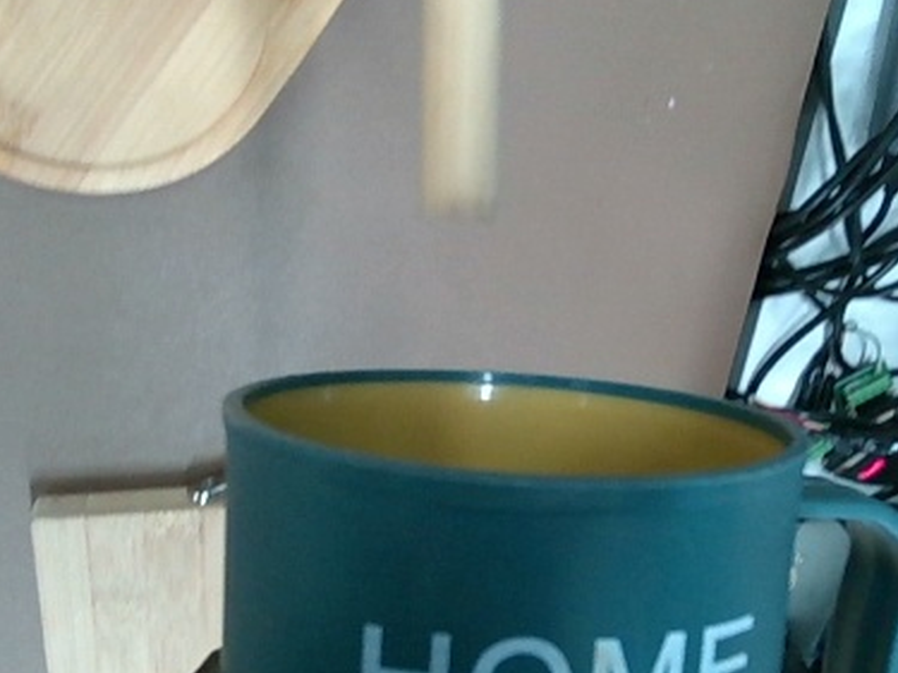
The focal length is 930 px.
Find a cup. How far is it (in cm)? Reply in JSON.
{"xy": [511, 585], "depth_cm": 9.4}
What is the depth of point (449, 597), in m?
0.095
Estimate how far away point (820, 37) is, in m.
0.411
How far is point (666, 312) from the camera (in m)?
0.455
